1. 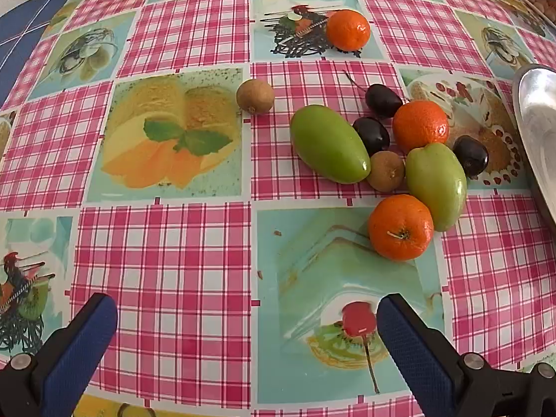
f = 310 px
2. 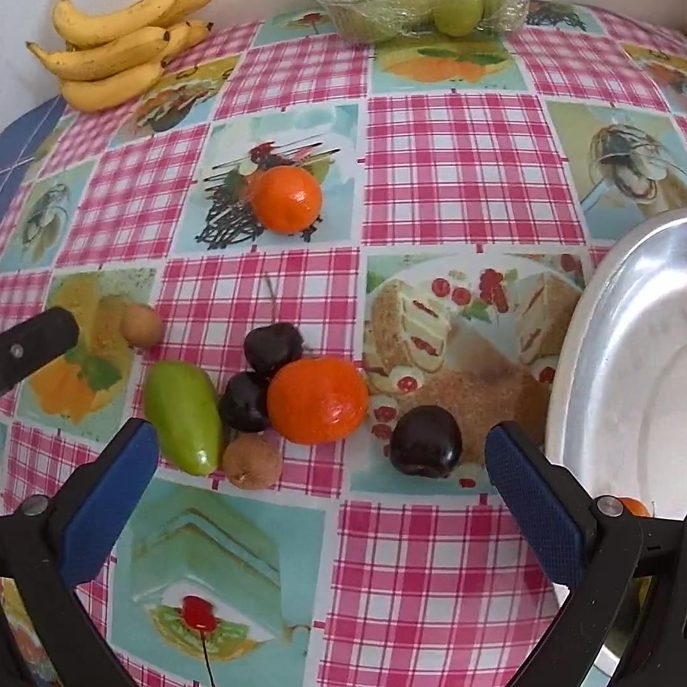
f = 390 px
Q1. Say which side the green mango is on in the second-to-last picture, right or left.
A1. right

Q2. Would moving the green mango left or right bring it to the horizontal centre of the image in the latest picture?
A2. right

